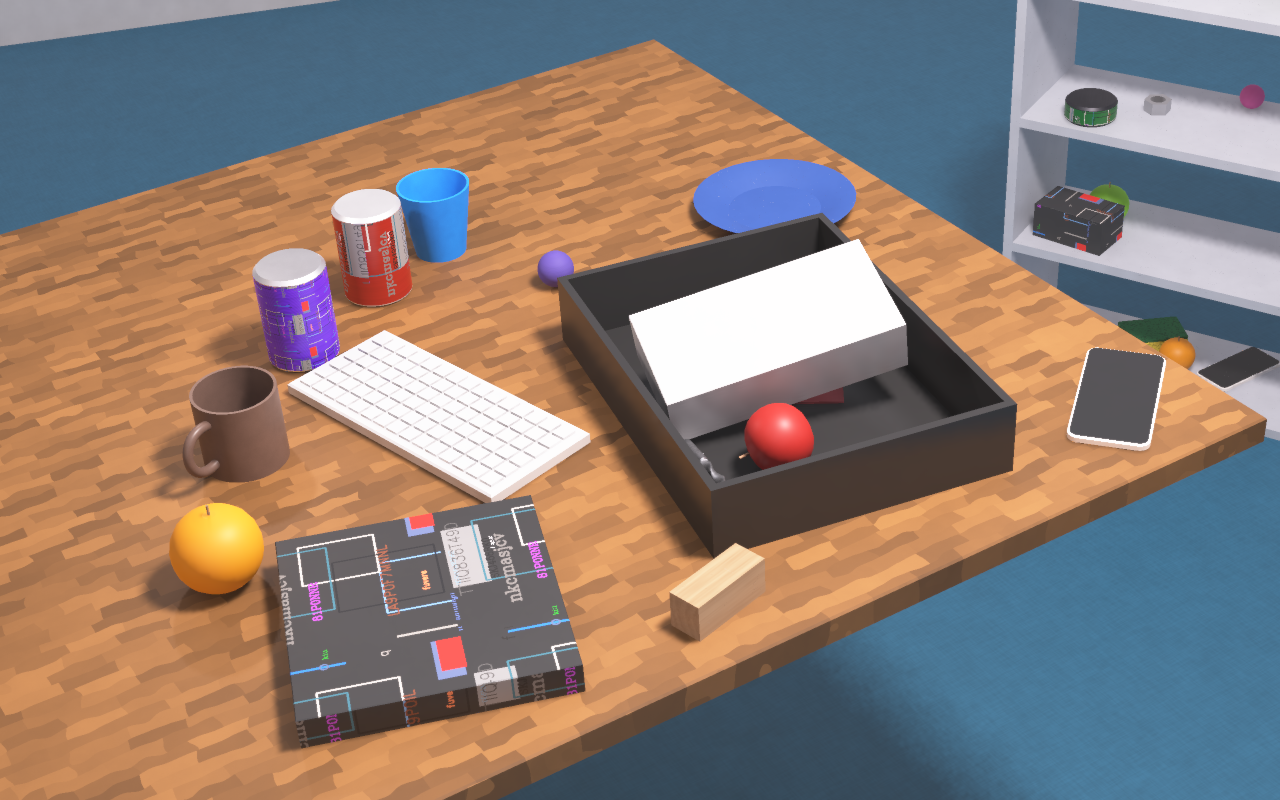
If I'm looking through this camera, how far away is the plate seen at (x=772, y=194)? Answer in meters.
Around 2.21 m
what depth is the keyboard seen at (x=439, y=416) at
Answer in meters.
Around 1.85 m
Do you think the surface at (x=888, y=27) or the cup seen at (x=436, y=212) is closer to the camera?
The cup seen at (x=436, y=212)
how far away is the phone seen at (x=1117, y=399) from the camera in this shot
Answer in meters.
Around 1.82 m
